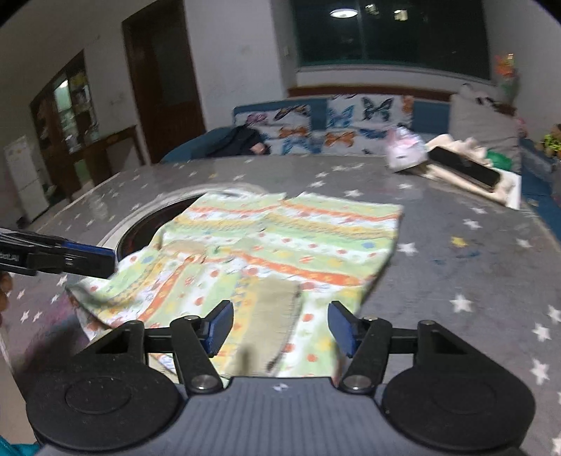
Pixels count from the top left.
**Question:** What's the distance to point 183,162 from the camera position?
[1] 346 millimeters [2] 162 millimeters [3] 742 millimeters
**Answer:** 3

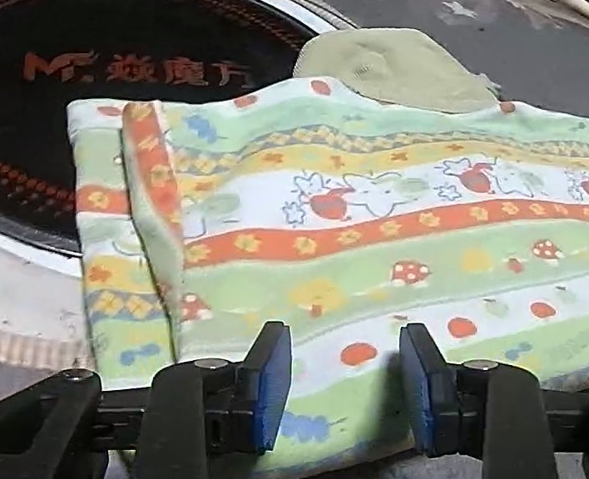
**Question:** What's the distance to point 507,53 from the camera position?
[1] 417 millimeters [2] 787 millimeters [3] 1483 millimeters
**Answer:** 1

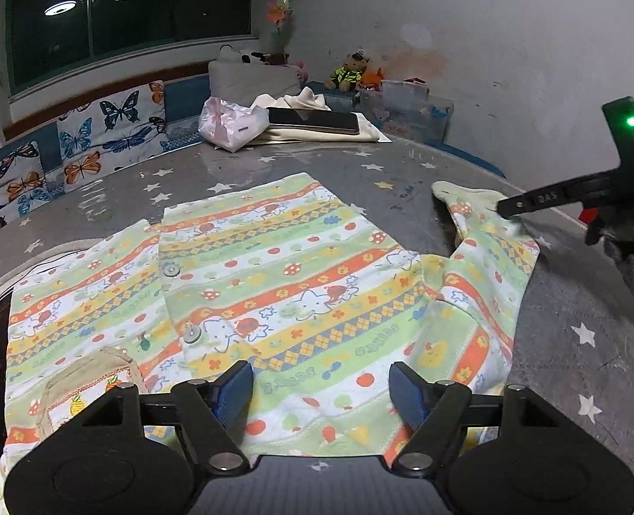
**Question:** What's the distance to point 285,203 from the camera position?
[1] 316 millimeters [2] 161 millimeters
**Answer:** 1

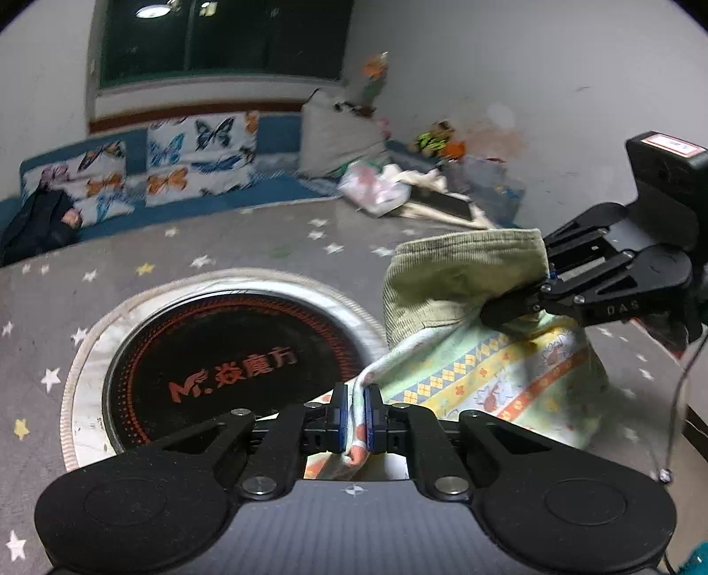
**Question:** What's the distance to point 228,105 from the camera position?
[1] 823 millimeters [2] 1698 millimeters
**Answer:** 2

